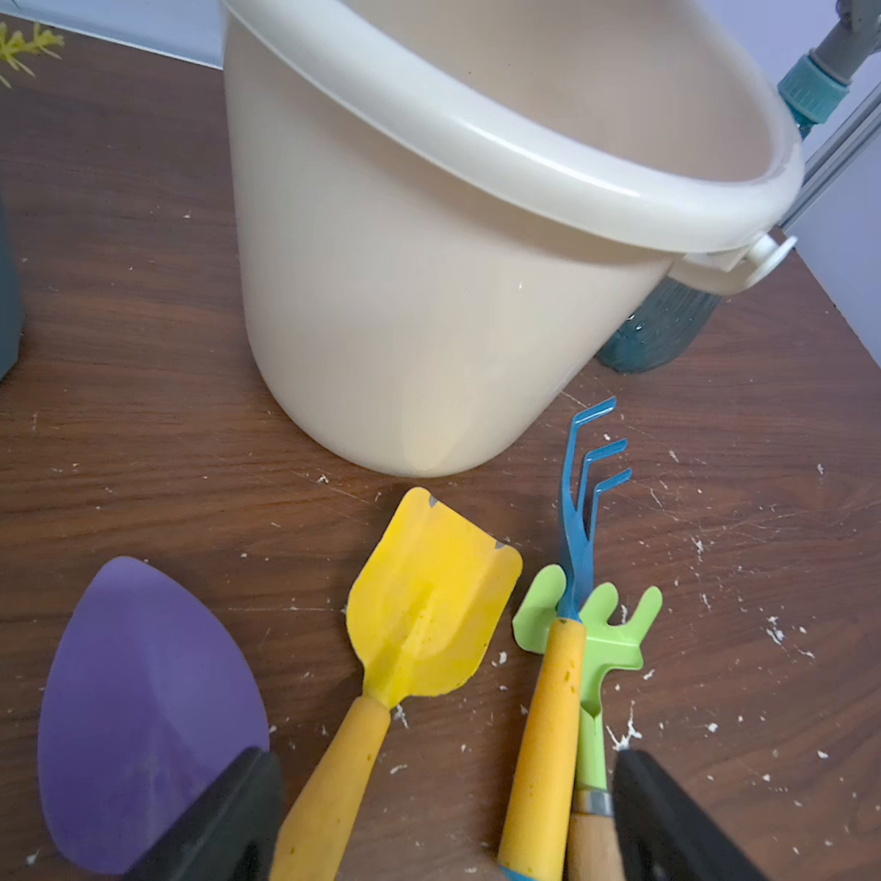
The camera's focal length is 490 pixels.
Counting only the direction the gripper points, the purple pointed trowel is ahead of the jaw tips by 2.7 inches.
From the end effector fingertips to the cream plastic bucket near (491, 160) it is 4.5 inches.
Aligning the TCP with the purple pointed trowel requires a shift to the left.
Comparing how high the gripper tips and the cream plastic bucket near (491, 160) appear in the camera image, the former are lower.
